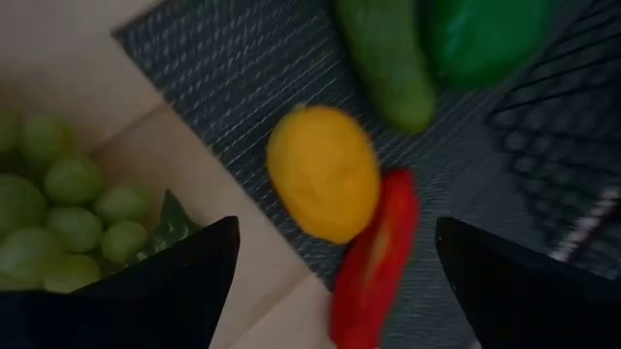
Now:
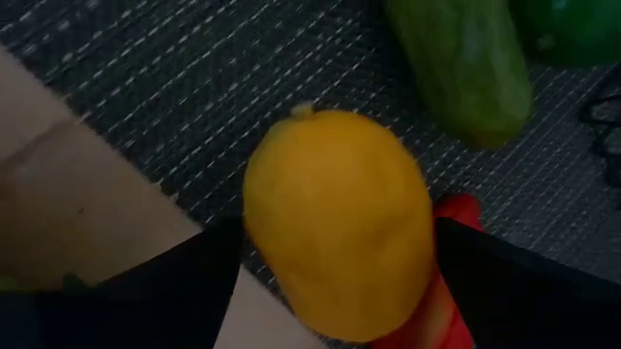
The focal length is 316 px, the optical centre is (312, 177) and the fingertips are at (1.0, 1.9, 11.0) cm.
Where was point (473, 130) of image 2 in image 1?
[400, 123]
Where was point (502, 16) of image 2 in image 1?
[416, 54]
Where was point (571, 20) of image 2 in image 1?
[455, 61]
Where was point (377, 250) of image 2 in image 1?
[341, 180]
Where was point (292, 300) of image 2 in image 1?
[293, 210]
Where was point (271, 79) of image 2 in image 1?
[280, 87]
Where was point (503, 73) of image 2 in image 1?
[415, 89]
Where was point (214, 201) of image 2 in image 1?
[242, 160]
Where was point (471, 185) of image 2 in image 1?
[410, 164]
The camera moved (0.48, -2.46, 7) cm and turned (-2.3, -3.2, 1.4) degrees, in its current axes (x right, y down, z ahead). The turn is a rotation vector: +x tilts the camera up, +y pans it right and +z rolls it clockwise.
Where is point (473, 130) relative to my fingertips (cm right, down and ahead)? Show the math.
In image 1: (400, 123)
Lens distortion: small
Corrected for the turn = (400, 123) rotated by (2.3, 3.2, -1.4) degrees = (419, 106)
Disparity in x = 419 - 473 = -54 px
Pixels from centre = 419 - 312 = 107 px
Depth = (focal length × move right - pixels from centre × move ahead) / disparity = (316 × 0.48 - 107 × 7) / (-54) = (151.68 - 749) / (-54) = -597.32 / (-54) = 11.1 cm
Right of the camera = (x - centre x) × depth / focal length = (473 - 312) × 11.1 / 316 = 5.7 cm
Down from the camera = (y - centre y) × depth / focal length = (130 - 177) × 11.1 / 316 = -1.7 cm
From the fingertips = (right, down, depth) - fingertips = (5.7, -1.7, 11.1) - (1.0, 1.9, 11.0) = (4.7, -3.6, 0.1) cm
Between the fingers? no
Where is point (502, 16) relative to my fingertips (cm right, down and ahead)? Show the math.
In image 1: (416, 54)
Lens distortion: small
Corrected for the turn = (416, 54) rotated by (2.3, 3.2, -1.4) degrees = (435, 34)
Disparity in x = 435 - 502 = -67 px
Pixels from centre = 435 - 312 = 123 px
Depth = (focal length × move right - pixels from centre × move ahead) / disparity = (316 × 0.48 - 123 × 7) / (-67) = (151.68 - 861) / (-67) = -709.32 / (-67) = 10.6 cm
Right of the camera ≈ 6.5 cm
Down from the camera ≈ -5.5 cm
From the fingertips = (right, down, depth) - fingertips = (6.5, -5.5, 10.6) - (1.0, 1.9, 11.0) = (5.5, -7.4, -0.4) cm
Between the fingers? no
